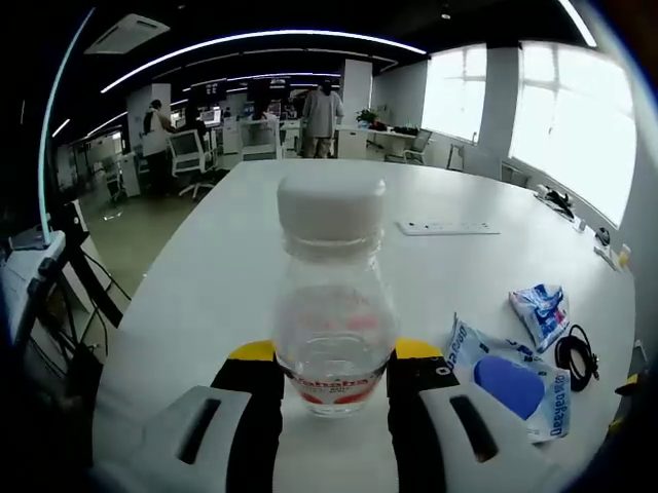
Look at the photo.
Give me the range from the camera to the white table @ <243, 224>. Report lengths in mm. Number only.
382
how far between the white table @ <243, 224> and the white power strip @ <447, 228>
Report lengths in mm. Number only.
415
Camera distance of the white power strip @ <447, 228>? Report lengths in mm. Number only.
418
The surface at <338, 401> vs the surface at <418, 103>: is the first one nearer the camera?
Yes
What depth would a depth sensor at the camera report for the surface at <359, 328>? Report lengths in mm. Number only.
71
dist the surface at <359, 328> to the surface at <228, 149>? Report lengths in mm. Number only.
5184
Tell me how far into the scene the surface at <492, 231> sits, measured from the camera. Report lengths in mm. Number only.
430
How far from the surface at <338, 401> is the surface at <502, 328>? Report lengths in mm. Number only.
251
